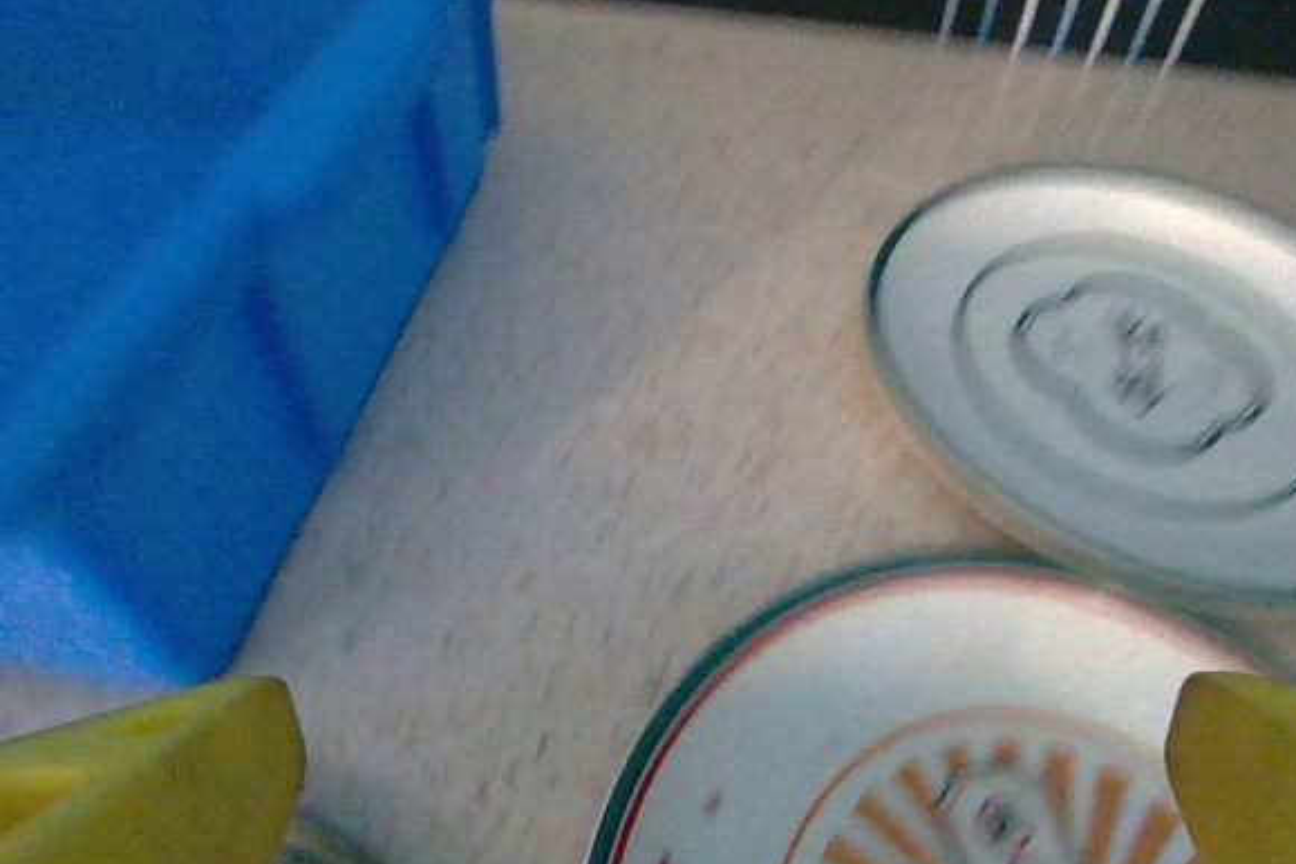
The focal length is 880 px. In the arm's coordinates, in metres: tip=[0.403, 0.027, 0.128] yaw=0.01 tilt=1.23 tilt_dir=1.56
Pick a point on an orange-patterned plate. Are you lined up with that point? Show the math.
Orange-patterned plate: at (943, 768)
Where the gripper would land if lowered vertically: below the image
Gap right in the image ≈ 0.055 m
Gap up in the image ≈ 0.037 m
Image right, in the arm's axes = (cos(yaw), sin(yaw)) = (cos(0.01), sin(0.01)) = (1.000, 0.010)
Image up, in the arm's axes = (-sin(yaw), cos(yaw)) = (-0.010, 1.000)
Move = gap right · image right + gap up · image up = 0.055 · (1.000, 0.010) + 0.037 · (-0.010, 1.000) = (0.055, 0.038) m
Target = tip + move = (0.403, 0.027) + (0.055, 0.038) = (0.458, 0.065) m
Length of the move = √(0.055² + 0.038²) = 0.067 m
Lined up (within 0.02 m)? 0.067 ≥ 0.02, so no
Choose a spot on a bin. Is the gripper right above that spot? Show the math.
Bin: at (202, 256)
Where the gripper would land if lowered vertically: below the image
Gap right in the image ≈ -0.093 m
Gap up in the image ≈ 0.085 m
Image right, in the arm's axes = (cos(yaw), sin(yaw)) = (cos(0.01), sin(0.01)) = (1.000, 0.010)
Image up, in the arm's axes = (-sin(yaw), cos(yaw)) = (-0.010, 1.000)
Move = gap right · image right + gap up · image up = -0.093 · (1.000, 0.010) + 0.085 · (-0.010, 1.000) = (-0.094, 0.084) m
Target = tip + move = (0.403, 0.027) + (-0.094, 0.084) = (0.309, 0.111) m
Length of the move = √((-0.094)² + 0.084²) = 0.126 m
Lined up (within 0.02 m)? 0.126 ≥ 0.02, so no
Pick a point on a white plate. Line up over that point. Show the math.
White plate: at (1144, 377)
Where the gripper would land if lowered vertically: below the image
Gap right in the image ≈ 0.144 m
Gap up in the image ≈ 0.164 m
Image right, in the arm's axes = (cos(yaw), sin(yaw)) = (cos(0.01), sin(0.01)) = (1.000, 0.010)
Image up, in the arm's axes = (-sin(yaw), cos(yaw)) = (-0.010, 1.000)
Move = gap right · image right + gap up · image up = 0.144 · (1.000, 0.010) + 0.164 · (-0.010, 1.000) = (0.142, 0.165) m
Target = tip + move = (0.403, 0.027) + (0.142, 0.165) = (0.545, 0.192) m
Length of the move = √(0.142² + 0.165²) = 0.218 m
Already lined up (within 0.02 m)? 0.218 ≥ 0.02, so no
